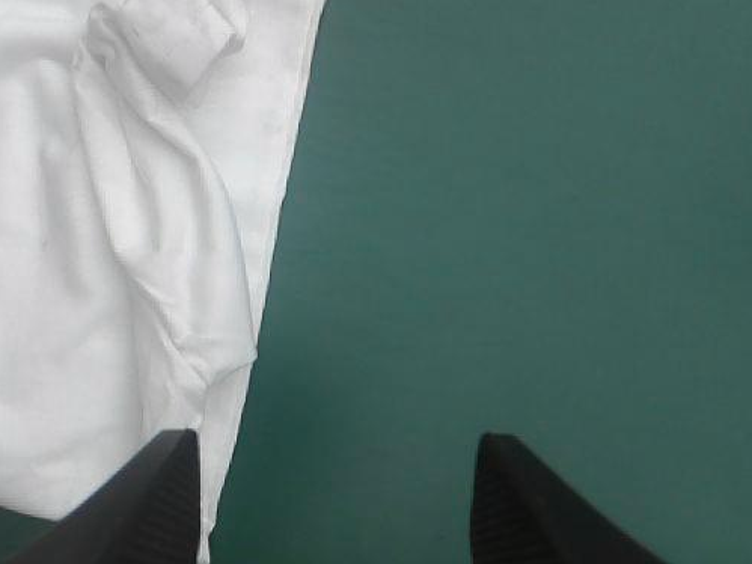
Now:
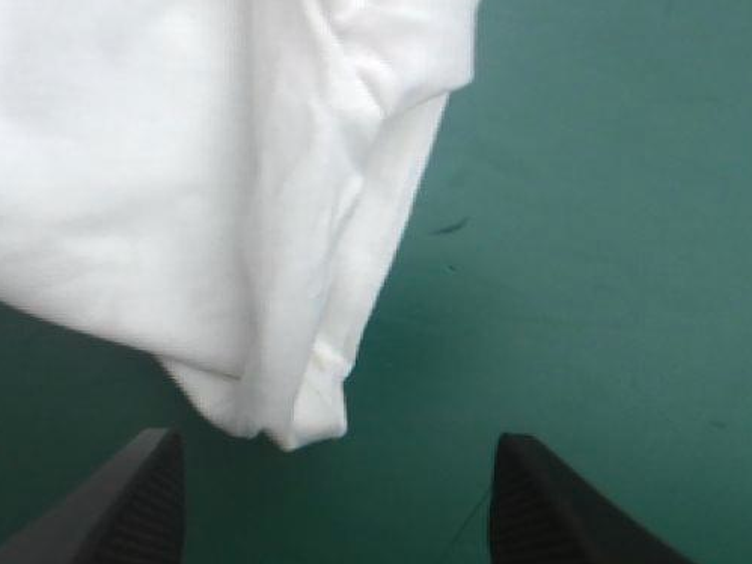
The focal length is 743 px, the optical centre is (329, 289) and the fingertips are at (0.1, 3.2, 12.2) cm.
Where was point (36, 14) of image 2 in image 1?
[19, 347]
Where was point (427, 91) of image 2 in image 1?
[229, 369]
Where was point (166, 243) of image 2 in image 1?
[95, 462]
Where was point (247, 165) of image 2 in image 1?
[138, 414]
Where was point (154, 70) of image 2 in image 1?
[84, 368]
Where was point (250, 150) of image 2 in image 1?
[139, 407]
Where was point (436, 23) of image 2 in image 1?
[227, 338]
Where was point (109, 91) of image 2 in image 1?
[59, 382]
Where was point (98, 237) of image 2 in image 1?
[56, 463]
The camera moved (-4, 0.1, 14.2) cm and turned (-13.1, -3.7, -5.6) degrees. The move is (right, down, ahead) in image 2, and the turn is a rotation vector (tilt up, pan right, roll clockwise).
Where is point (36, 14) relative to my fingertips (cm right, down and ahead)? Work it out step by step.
Same point in image 1: (19, 347)
Lens distortion: small
Without the rotation = (19, 347) rotated by (13.1, 3.7, 5.6) degrees = (75, 149)
Parallax in y = 149 - 14 = 135 px
Pixels from centre = 149 - 289 = -140 px
Depth = (focal length × move down - pixels from centre × move ahead) / parallax = (743 × 0.1 - (-140) × 14.2) / 135 = (74.3 - (-1988)) / 135 = 2062.3 / 135 = 15.3 cm
Right of the camera = (x - centre x) × depth / focal length = (36 - 329) × 15.3 / 743 = -6.0 cm
Down from the camera = (y - centre y) × depth / focal length = (14 - 289) × 15.3 / 743 = -5.7 cm
Offset = (right, down, depth) - fingertips = (-6.0, -5.7, 15.3) - (0.1, 3.2, 12.2) = (-6.1, -8.9, 3.1) cm
Between the fingers? no
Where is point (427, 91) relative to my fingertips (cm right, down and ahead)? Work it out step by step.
Same point in image 1: (229, 369)
Lens distortion: small
Without the rotation = (229, 369) rotated by (13.1, 3.7, 5.6) degrees = (278, 191)
Parallax in x = 278 - 427 = -149 px
Pixels from centre = 278 - 329 = -51 px
Depth = (focal length × move right - pixels from centre × move ahead) / parallax = (743 × (-4) - (-51) × 14.2) / (-149) = (-2972 - (-724.2)) / (-149) = -2247.8 / (-149) = 15.1 cm
Right of the camera = (x - centre x) × depth / focal length = (427 - 329) × 15.1 / 743 = 2.0 cm
Down from the camera = (y - centre y) × depth / focal length = (91 - 289) × 15.1 / 743 = -4.0 cm
Offset = (right, down, depth) - fingertips = (2.0, -4.0, 15.1) - (0.1, 3.2, 12.2) = (1.9, -7.2, 2.9) cm
Between the fingers? no
